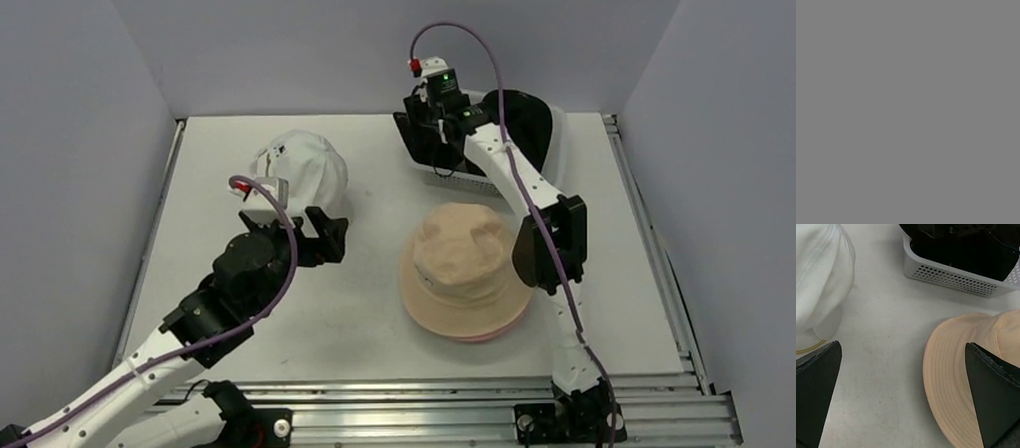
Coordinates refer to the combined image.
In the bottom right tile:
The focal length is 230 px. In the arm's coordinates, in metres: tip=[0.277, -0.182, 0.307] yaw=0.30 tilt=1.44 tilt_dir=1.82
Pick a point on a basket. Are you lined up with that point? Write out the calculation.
Basket: pixel (960, 281)
Where the gripper would land if lowered straight down: (839, 414)
Offset right in the image ≈ 0.222 m
Offset up in the image ≈ 0.309 m
Image right, in the arm's axes = (cos(yaw), sin(yaw)) = (cos(0.30), sin(0.30)) = (0.955, 0.296)
Image up, in the arm's axes = (-sin(yaw), cos(yaw)) = (-0.296, 0.955)
Move = offset right × image right + offset up × image up = 0.222 × (0.955, 0.296) + 0.309 × (-0.296, 0.955) = (0.121, 0.361) m
Target = tip + move = (0.277, -0.182) + (0.121, 0.361) = (0.398, 0.179) m
Length of the move = √(0.121² + 0.361²) = 0.381 m
Lined up (within 0.02 m)? 0.381 ≥ 0.02, so no
